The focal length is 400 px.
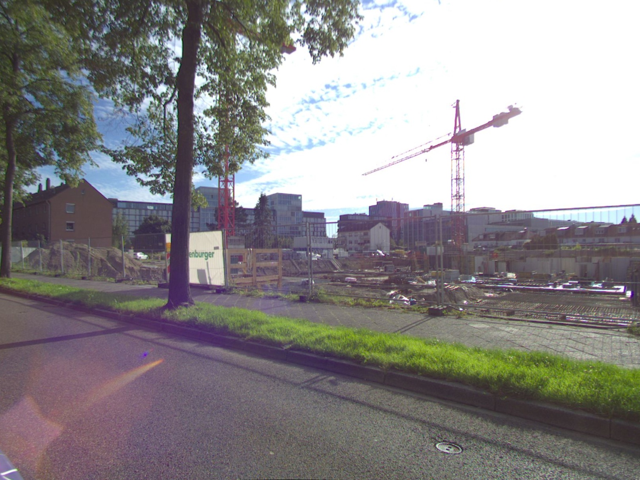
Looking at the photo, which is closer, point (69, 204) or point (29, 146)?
point (29, 146)

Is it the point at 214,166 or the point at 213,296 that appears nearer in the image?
the point at 214,166

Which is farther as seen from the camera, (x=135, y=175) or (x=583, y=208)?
(x=135, y=175)

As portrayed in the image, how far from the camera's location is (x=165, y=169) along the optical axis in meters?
11.2

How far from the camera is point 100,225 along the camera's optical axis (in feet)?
209

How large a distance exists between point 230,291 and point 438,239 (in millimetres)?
6722

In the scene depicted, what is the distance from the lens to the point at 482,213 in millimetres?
7760

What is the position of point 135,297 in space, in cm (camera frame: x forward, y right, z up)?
(1079, -515, -157)

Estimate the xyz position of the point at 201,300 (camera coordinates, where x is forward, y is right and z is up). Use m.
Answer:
(10.71, -3.25, -1.61)

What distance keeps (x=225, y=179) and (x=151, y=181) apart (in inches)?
83.1

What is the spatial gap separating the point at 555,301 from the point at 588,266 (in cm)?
2680

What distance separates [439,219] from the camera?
26.9 feet

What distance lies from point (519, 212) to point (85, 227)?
6821 cm

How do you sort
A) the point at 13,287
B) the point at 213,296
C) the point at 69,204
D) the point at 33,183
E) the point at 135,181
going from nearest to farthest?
the point at 135,181 → the point at 213,296 → the point at 13,287 → the point at 33,183 → the point at 69,204

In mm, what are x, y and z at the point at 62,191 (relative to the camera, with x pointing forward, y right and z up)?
(61788, -41686, 7728)

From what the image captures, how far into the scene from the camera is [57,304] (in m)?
10.7

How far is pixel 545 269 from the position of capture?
5988cm

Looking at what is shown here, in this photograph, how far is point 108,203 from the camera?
64.7 m

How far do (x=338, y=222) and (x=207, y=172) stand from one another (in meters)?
3.68

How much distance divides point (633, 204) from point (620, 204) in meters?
0.16

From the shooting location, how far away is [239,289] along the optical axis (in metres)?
12.5

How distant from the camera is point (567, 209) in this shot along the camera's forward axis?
6985mm

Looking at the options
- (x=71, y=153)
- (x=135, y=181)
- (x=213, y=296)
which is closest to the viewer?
(x=135, y=181)
